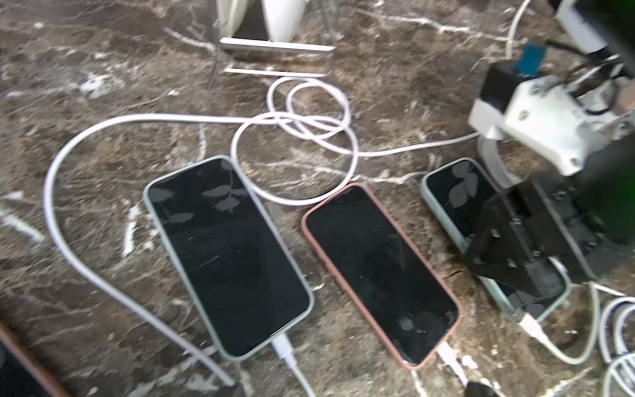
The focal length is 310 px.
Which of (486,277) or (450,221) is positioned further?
(450,221)

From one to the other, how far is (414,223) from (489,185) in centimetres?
9.3

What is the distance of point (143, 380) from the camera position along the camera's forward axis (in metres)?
0.211

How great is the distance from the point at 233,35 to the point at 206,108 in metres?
0.069

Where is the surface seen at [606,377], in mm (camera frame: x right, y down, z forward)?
(264, 153, 245)

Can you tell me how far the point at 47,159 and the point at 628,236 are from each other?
1.336ft

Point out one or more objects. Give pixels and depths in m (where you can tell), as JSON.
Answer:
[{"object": "limp cable", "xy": [566, 360]}, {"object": "stiff white plug", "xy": [534, 327], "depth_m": 0.238}]

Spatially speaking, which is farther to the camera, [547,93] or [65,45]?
[65,45]

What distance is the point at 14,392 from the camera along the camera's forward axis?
0.194 meters

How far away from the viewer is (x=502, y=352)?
25.0cm

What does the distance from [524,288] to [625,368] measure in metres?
0.190

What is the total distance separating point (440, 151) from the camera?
0.349 meters

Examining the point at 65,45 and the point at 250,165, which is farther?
the point at 65,45

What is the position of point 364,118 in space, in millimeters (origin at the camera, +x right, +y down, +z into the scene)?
(54, -83, 353)

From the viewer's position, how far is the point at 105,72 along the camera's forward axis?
324 millimetres

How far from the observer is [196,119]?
0.314 meters

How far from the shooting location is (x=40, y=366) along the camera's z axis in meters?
0.208

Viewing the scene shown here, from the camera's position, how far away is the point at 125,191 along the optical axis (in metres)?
0.271
